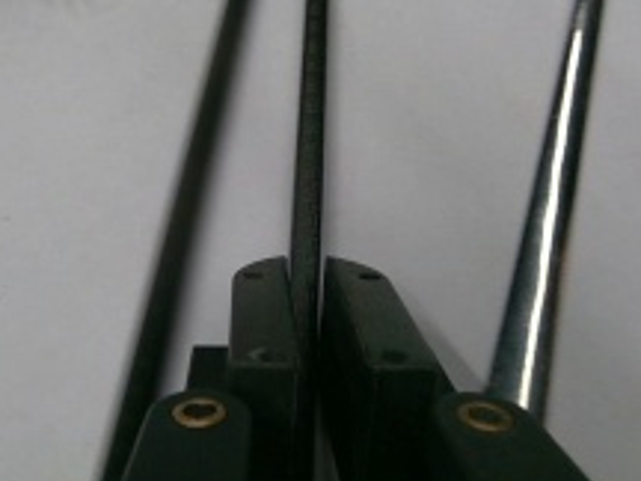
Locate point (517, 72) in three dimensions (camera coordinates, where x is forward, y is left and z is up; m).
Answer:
(0.134, -0.038, 0.033)

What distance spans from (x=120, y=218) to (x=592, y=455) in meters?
0.09

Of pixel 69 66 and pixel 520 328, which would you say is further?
pixel 69 66

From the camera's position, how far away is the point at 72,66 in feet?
0.46

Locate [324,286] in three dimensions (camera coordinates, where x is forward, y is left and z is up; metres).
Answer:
(0.097, 0.000, -0.007)

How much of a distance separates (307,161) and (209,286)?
31 millimetres

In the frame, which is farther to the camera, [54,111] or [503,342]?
[54,111]

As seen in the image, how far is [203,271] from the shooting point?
0.12 metres

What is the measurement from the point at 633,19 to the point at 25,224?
5.07 inches

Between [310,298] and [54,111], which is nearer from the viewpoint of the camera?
[310,298]

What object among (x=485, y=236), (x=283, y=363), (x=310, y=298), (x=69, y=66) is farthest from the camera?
(x=69, y=66)

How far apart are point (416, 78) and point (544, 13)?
0.03 metres

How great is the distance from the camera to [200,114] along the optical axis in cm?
13.3

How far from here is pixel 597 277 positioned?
0.12 metres

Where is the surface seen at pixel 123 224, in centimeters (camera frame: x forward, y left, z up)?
(12.3, 3.9, 0.3)

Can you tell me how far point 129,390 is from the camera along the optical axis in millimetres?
109

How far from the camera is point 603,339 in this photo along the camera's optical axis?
111mm

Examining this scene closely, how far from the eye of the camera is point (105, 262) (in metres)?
0.12

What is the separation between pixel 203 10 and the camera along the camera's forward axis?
145 millimetres

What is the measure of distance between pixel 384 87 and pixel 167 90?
0.04 meters

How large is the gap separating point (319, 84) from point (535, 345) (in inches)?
2.54

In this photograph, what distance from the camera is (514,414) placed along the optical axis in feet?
0.22

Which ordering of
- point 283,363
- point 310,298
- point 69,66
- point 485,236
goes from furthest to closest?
point 69,66, point 485,236, point 310,298, point 283,363
